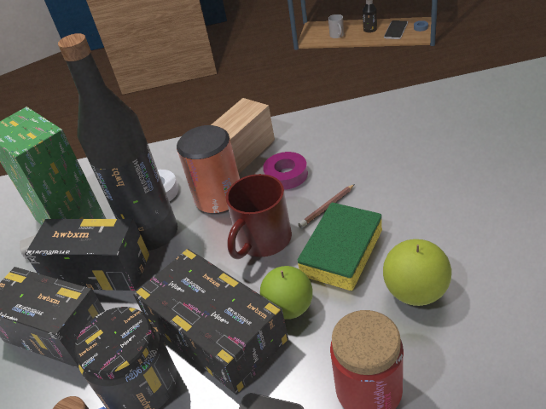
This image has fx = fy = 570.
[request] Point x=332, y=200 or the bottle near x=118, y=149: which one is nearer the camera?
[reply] Comparing how far point x=332, y=200 and the bottle near x=118, y=149 are from the camera, the nearer is the bottle near x=118, y=149.
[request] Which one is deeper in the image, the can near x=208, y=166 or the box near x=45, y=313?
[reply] Out of the box near x=45, y=313 and the can near x=208, y=166, the one further from the camera is the can.
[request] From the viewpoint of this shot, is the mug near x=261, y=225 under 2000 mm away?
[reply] Yes.
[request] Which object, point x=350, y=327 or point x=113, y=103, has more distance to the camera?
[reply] Of the pair point x=350, y=327 and point x=113, y=103, the one farther out is point x=113, y=103.
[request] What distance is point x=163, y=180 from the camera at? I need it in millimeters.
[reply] From the lens, point x=163, y=180 is about 882 mm away.
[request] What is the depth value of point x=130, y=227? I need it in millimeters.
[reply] The distance from the camera to point x=130, y=227 is 730 mm.
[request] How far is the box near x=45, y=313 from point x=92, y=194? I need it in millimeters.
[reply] The 3D distance between the box near x=45, y=313 and point x=92, y=194 comes to 217 mm.
